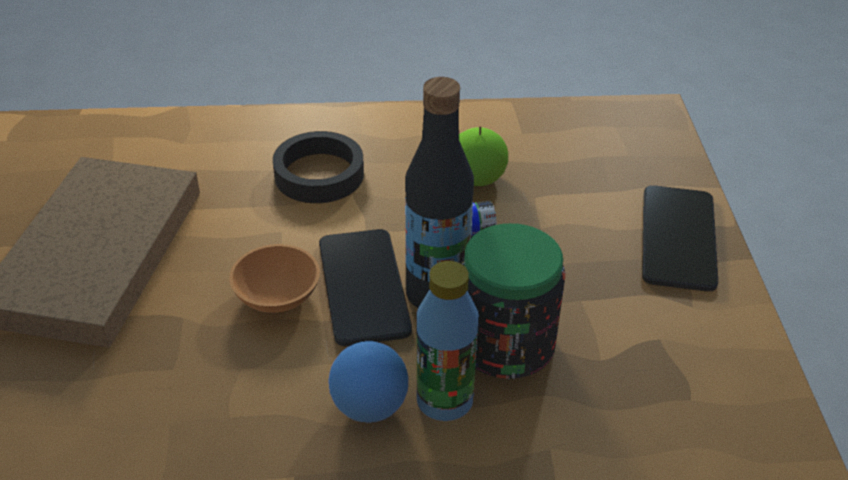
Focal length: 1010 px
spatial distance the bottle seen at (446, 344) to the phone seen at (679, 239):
33.9cm
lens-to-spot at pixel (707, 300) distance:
96.1cm
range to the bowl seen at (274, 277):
97.4cm
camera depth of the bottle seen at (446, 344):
78.8cm
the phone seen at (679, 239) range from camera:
101.4cm
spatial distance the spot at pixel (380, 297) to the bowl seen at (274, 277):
10.8cm
